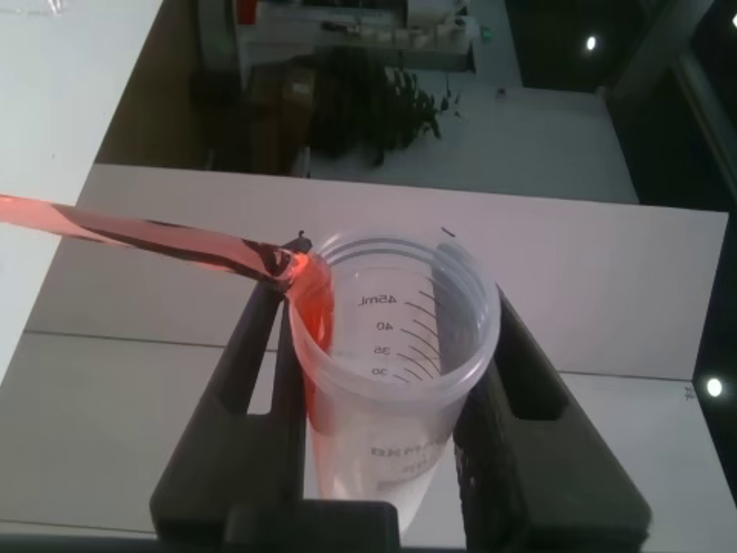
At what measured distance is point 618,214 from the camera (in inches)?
45.82

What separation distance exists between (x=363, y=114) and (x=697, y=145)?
2.484 meters

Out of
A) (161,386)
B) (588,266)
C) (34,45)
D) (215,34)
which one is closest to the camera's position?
(34,45)

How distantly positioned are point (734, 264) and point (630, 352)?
2.726 metres

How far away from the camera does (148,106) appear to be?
7.660 feet

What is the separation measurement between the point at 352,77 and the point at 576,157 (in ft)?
6.499

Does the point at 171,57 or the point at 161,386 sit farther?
the point at 171,57

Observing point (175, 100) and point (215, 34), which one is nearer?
point (175, 100)

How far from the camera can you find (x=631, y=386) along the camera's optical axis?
1235mm

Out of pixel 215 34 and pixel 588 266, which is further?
pixel 215 34

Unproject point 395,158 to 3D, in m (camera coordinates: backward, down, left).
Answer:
(-4.010, -0.934, -0.207)

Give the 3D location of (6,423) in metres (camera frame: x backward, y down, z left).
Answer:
(-0.967, 0.304, 0.749)

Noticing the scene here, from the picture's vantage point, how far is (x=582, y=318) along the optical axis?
1.204 m

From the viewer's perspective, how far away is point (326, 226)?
44.05 inches

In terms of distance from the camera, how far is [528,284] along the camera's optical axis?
3.848ft

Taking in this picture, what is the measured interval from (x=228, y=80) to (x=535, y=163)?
2.473 meters

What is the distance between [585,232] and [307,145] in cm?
283.5

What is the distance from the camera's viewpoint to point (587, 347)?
1.220 m

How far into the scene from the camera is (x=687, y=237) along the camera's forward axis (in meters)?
1.186

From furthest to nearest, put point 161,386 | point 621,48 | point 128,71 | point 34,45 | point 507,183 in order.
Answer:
point 621,48, point 507,183, point 161,386, point 128,71, point 34,45

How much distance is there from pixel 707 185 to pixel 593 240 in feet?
10.619

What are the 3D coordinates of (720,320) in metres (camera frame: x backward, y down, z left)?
(-3.337, 0.281, -2.249)

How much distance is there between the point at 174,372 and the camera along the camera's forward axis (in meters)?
1.082
